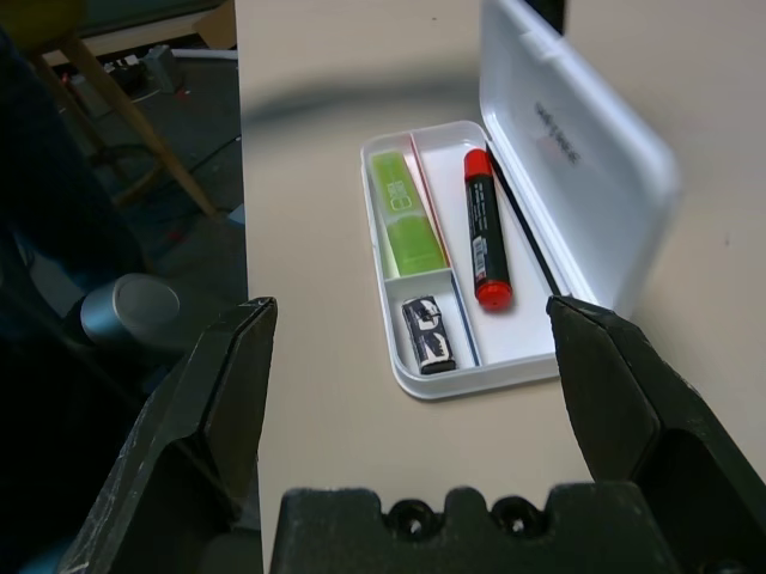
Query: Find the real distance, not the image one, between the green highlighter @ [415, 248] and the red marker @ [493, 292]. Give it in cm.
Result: Somewhere around 5 cm.
